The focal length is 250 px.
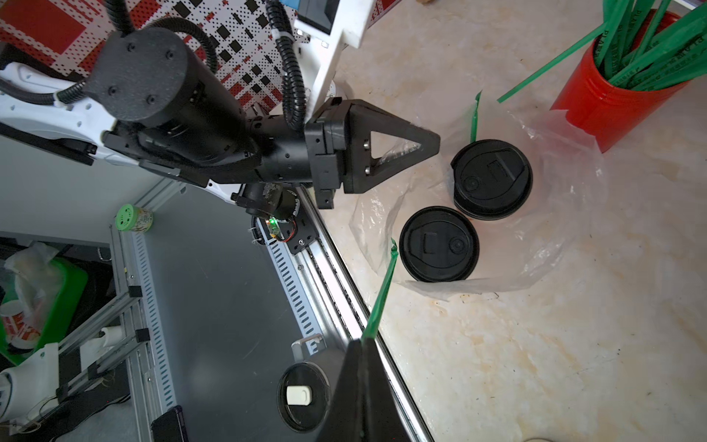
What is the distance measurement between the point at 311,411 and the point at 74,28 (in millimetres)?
687

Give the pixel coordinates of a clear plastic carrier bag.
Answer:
[555, 214]

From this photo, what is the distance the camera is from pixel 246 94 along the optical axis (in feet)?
2.11

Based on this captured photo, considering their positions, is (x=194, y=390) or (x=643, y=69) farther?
(x=194, y=390)

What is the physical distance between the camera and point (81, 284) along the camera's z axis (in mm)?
1037

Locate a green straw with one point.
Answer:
[382, 291]

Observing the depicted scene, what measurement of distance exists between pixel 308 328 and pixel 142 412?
459 mm

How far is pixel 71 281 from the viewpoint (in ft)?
3.30

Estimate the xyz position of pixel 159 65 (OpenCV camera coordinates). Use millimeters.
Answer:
(-114, -82, 142)

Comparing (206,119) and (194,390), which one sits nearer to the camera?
(206,119)

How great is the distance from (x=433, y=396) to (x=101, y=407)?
2.673 ft

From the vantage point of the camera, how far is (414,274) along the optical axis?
0.28 metres

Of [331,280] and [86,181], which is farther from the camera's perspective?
[86,181]

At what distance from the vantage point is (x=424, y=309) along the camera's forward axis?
1.419ft

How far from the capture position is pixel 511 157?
281 mm

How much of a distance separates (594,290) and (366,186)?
1.287 feet

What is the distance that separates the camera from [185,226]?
659mm

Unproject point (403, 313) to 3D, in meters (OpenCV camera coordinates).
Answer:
(0.086, 0.159, 0.442)

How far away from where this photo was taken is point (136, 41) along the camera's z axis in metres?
0.15
